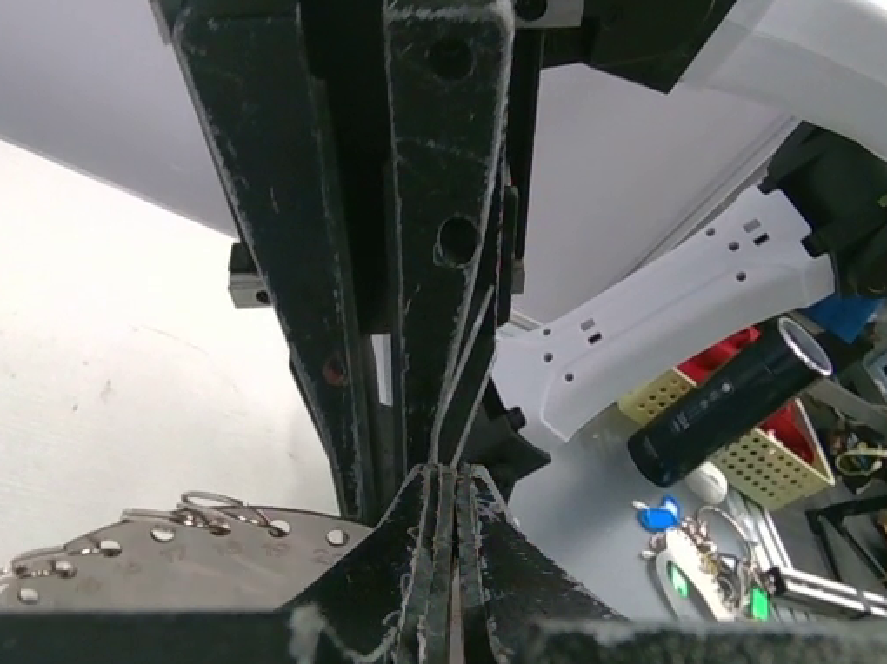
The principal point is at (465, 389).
Camera-frame coordinates of the black cylinder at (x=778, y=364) (x right, y down, z forward), in meters?

(0.290, -0.023, 0.695)

